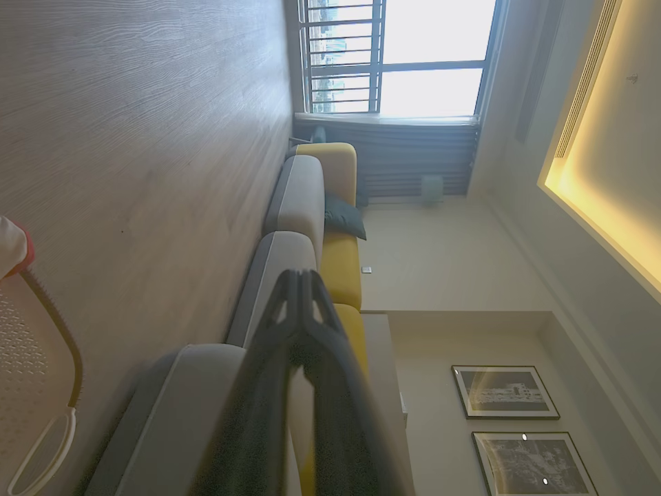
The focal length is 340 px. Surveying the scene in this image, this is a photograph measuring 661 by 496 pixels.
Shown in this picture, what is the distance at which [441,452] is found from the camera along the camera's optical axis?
2351 millimetres

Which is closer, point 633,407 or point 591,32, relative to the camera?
point 633,407

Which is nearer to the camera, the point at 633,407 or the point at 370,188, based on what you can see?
the point at 633,407

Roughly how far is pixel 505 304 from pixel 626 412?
3.219ft

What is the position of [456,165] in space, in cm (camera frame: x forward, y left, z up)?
(391.5, -142.8, 94.6)

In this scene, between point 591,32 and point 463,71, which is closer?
point 591,32

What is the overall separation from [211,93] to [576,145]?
3355mm

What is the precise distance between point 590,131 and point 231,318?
11.189 feet

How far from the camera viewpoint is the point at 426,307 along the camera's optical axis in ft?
9.01

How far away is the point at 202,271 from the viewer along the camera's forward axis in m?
1.19

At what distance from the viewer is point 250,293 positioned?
1547mm

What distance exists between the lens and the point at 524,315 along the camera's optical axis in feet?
9.26

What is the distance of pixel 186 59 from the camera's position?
1056 millimetres

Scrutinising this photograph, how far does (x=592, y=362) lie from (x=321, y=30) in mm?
3765

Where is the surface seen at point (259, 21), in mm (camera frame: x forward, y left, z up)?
(2070, 454, 1455)

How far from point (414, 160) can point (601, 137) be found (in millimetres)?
1666

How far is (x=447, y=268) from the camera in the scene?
10.293 feet

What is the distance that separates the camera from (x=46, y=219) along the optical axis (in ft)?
1.75

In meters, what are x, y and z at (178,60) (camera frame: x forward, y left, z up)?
(1.007, 0.480, 0.594)

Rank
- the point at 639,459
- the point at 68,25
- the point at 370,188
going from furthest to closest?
the point at 370,188
the point at 639,459
the point at 68,25

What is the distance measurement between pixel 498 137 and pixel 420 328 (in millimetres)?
2379

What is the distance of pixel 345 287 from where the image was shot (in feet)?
7.88

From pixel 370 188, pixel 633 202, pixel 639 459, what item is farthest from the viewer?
pixel 370 188
